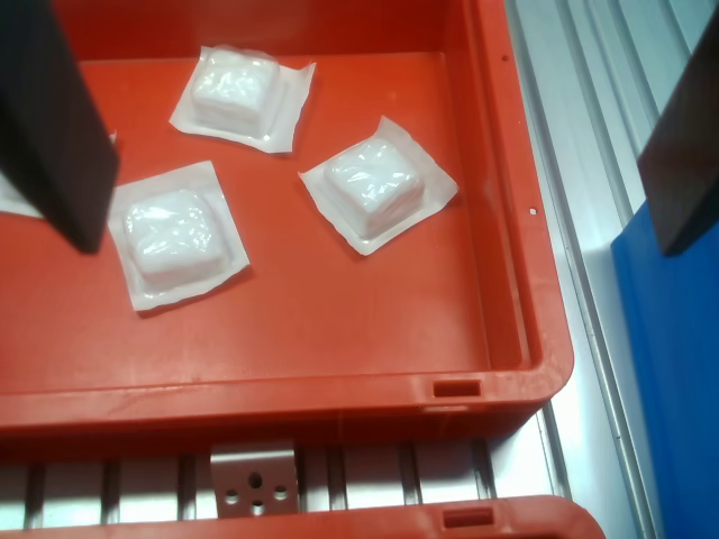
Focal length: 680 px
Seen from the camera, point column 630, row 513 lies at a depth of 367 millimeters.
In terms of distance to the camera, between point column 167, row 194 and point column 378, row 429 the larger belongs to point column 167, row 194.
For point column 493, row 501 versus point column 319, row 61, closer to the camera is point column 493, row 501.
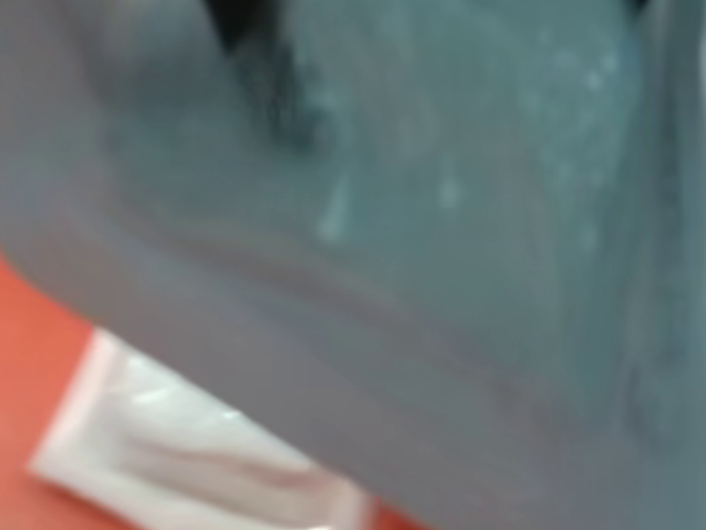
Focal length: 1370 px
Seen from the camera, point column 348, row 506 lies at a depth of 301 millimeters.
